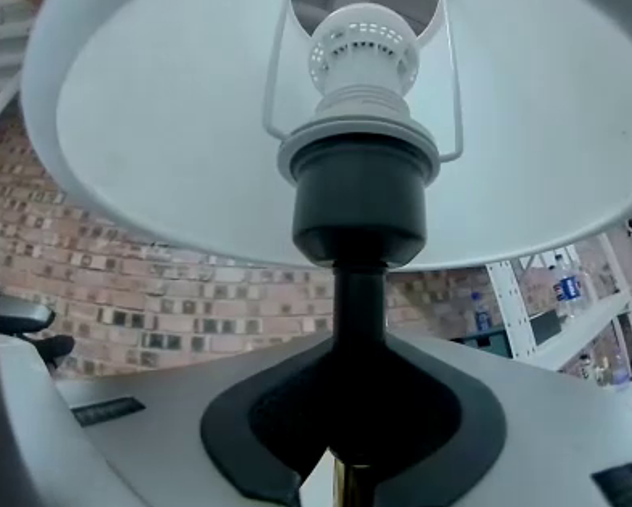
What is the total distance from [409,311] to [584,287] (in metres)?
0.756

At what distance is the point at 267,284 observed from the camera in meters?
1.008

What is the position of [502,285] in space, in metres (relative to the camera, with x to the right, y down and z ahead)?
(0.381, 0.084, 0.422)

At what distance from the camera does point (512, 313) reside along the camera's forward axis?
40.0cm

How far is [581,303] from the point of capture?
1.881ft

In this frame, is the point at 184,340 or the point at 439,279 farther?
the point at 439,279

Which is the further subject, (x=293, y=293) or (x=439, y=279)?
(x=439, y=279)

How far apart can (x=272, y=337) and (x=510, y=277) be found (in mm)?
813

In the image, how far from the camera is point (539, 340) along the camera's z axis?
447 mm

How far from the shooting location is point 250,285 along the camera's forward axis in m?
0.991

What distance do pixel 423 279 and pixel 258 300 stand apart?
79.3 cm

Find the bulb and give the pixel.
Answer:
(364, 57)

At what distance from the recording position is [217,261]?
995 mm

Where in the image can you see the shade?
(172,129)

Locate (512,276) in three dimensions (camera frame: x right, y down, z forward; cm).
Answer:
(40.6, 6.6, 41.7)

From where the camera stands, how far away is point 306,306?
1009 mm

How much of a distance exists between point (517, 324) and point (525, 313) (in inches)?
1.23

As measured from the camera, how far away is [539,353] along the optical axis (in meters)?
0.380

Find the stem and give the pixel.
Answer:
[352, 346]
